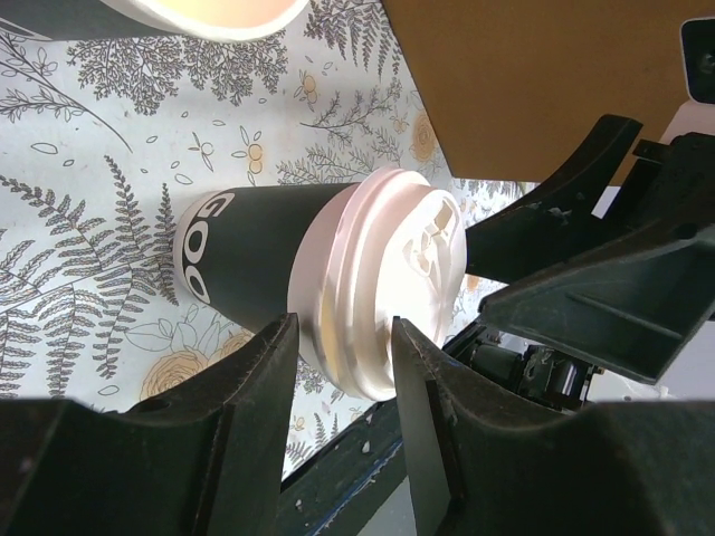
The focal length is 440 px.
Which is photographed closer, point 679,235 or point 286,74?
point 679,235

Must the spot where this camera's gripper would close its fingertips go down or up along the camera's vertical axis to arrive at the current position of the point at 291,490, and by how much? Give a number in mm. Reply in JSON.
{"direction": "down", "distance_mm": 149}

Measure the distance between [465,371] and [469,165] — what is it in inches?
14.14

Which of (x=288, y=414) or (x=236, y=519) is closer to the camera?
(x=236, y=519)

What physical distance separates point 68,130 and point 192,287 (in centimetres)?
8.4

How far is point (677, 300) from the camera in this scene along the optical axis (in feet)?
0.579

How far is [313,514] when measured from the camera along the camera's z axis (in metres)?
0.362

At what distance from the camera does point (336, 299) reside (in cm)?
13.9

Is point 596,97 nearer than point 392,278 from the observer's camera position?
No

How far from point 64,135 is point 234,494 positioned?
6.47 inches

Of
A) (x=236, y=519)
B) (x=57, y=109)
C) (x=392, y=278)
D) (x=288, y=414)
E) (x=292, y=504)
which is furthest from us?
(x=292, y=504)

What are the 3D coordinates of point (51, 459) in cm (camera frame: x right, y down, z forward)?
(-2.2, 1.4, 3.2)

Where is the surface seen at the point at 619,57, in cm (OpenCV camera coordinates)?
(16.7, -13.2, 26.6)

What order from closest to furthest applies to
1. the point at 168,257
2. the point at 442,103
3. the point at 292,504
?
the point at 168,257 → the point at 292,504 → the point at 442,103

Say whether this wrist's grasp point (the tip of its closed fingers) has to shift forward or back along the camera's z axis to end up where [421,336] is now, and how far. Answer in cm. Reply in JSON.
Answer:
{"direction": "back", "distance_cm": 3.3}

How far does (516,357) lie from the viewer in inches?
21.27

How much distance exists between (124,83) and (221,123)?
2.00 inches

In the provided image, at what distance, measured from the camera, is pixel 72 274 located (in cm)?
18.1

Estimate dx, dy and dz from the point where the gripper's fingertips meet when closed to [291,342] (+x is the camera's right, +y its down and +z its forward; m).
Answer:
(-0.015, 0.003, -0.021)

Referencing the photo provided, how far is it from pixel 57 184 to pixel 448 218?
15.4cm

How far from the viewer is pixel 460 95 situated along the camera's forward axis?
351 millimetres

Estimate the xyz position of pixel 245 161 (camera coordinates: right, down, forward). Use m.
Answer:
(-0.057, -0.061, 0.241)

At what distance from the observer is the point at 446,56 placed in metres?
0.326

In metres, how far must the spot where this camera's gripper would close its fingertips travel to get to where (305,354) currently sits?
0.017

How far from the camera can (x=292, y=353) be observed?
0.131m

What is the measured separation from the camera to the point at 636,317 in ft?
0.585
